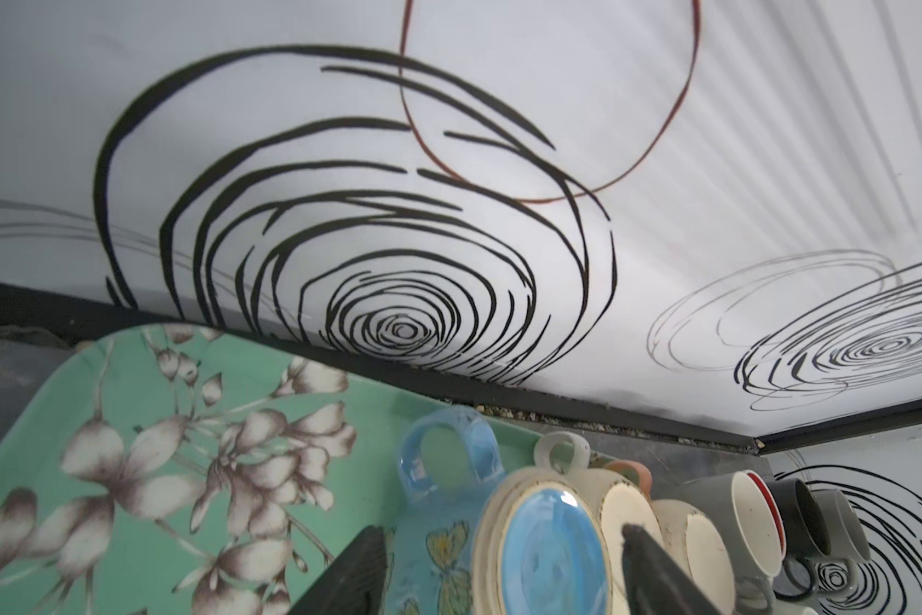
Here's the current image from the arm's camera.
**Question:** From the viewpoint of someone facing the lens, which side is the white mug at pixel (x=732, y=500) on when compared to the blue butterfly mug at pixel (x=499, y=562), left or right?
**Answer:** left

**Question:** If the camera photo were rotated 360 degrees, which side of the blue butterfly mug at pixel (x=499, y=562) would the white mug at pixel (x=732, y=500) appear on: right or left?
**Answer:** right

**Question:** Relative to the blue butterfly mug at pixel (x=499, y=562), does the white mug at pixel (x=732, y=500) belong to the foreground or the background of the shot?
**Answer:** the background

